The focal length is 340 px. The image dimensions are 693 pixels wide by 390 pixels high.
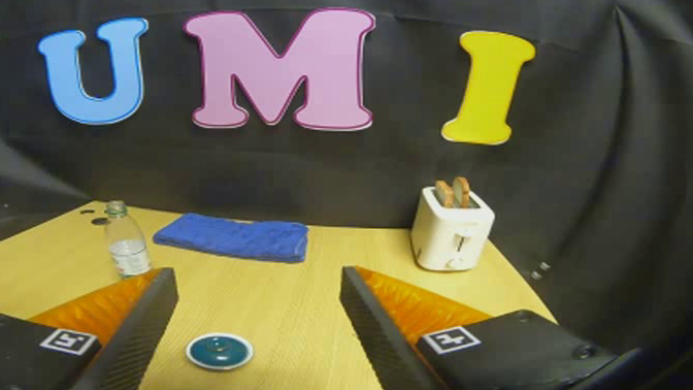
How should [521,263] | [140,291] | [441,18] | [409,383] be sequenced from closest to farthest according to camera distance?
[409,383]
[140,291]
[441,18]
[521,263]

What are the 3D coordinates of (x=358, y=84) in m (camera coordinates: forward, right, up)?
(0.662, 0.033, 0.261)

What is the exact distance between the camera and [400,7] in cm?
58.7

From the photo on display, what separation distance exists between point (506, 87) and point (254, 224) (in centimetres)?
73.3

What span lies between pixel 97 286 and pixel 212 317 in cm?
25.6

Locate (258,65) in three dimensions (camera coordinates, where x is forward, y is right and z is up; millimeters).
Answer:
(626, -176, 309)

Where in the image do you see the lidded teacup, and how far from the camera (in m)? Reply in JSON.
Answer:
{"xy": [220, 351], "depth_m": 0.410}

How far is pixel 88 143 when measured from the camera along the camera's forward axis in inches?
26.66

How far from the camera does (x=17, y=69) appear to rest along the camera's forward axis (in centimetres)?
52.5

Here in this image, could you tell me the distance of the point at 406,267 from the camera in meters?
0.73

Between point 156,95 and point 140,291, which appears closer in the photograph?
point 140,291

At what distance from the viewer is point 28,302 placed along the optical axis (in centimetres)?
37.3

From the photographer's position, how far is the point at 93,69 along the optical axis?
57.7cm

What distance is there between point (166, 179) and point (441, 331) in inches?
32.75

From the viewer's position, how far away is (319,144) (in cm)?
73.1

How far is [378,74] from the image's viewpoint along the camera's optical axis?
0.65m

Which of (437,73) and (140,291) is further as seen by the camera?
(437,73)

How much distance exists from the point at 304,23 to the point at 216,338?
68.2 cm
